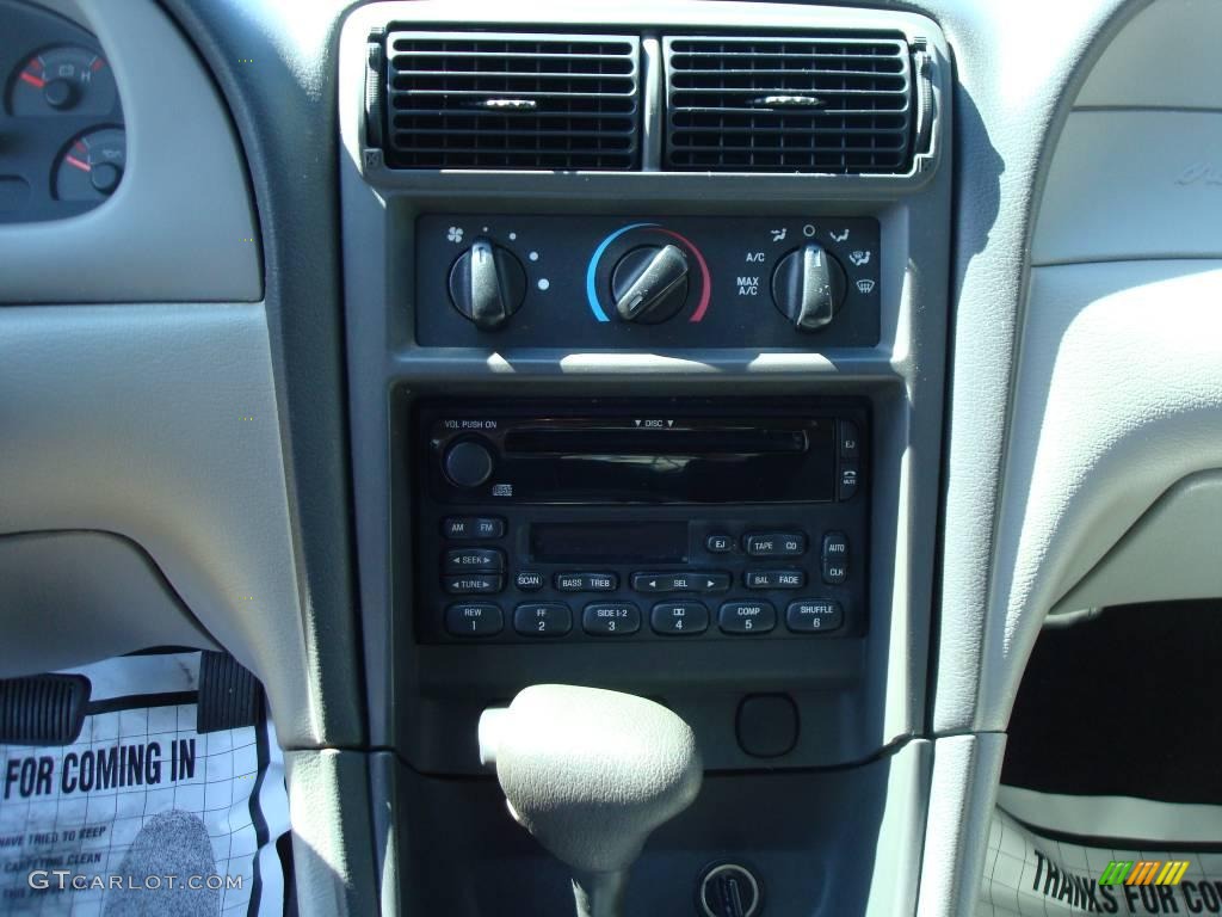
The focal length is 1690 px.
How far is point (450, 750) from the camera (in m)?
0.719
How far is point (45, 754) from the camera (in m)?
0.922
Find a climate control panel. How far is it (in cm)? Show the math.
Location: (649, 281)
Edge pixels: (418, 281), (880, 281)
Size in the image = 880 − 418 = 462 px
Actual size ≈ 18.5 cm
Depth = focal length × actual size ÷ size in the image = 1690 × 18.5 ÷ 462 = 67.7 cm
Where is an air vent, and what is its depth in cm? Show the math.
Location: (511, 102)
Edge pixels: (387, 99), (639, 104)
Size in the image = √((639 − 387)² + (104 − 99)²) = 252 px
Actual size ≈ 9.8 cm
Depth = focal length × actual size ÷ size in the image = 1690 × 9.8 ÷ 252 = 65.7 cm
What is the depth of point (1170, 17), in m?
0.707
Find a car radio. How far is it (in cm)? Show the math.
Location: (643, 521)
Edge pixels: (419, 528), (866, 517)
Size in the image = √((866 − 419)² + (528 − 517)²) = 447 px
Actual size ≈ 18.6 cm
Depth = focal length × actual size ÷ size in the image = 1690 × 18.6 ÷ 447 = 70.3 cm
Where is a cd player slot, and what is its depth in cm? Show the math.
Location: (654, 443)
Edge pixels: (505, 443), (806, 443)
Size in the image = 806 − 505 = 301 px
Actual size ≈ 12.5 cm
Depth = focal length × actual size ÷ size in the image = 1690 × 12.5 ÷ 301 = 70.2 cm
